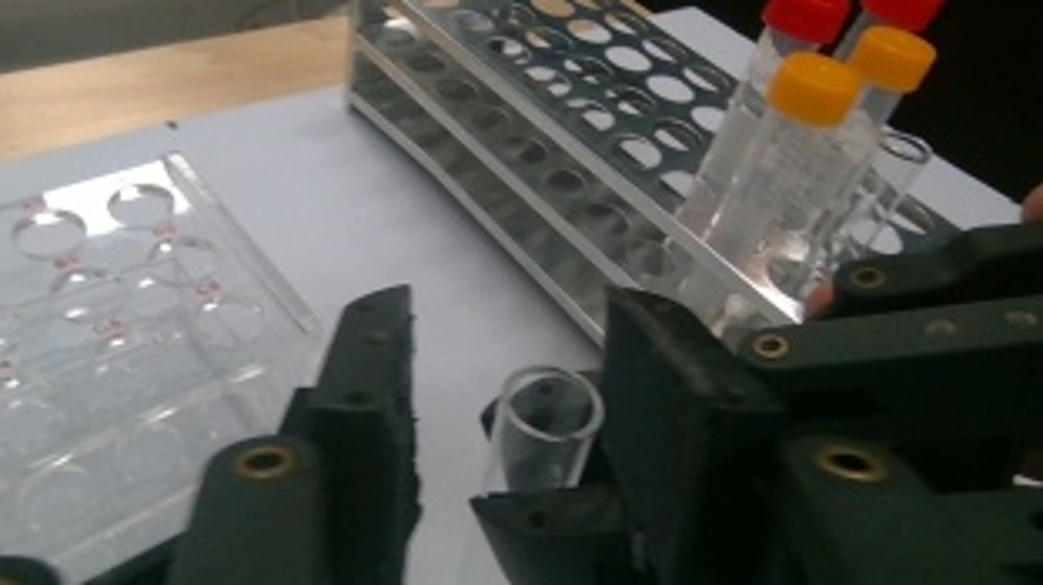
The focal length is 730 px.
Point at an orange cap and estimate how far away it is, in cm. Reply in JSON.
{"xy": [817, 81], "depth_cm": 18.5}
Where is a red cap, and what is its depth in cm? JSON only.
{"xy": [807, 11], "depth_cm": 20.5}
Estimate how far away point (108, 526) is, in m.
0.19
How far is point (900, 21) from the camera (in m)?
0.23
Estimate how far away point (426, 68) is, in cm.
31.5
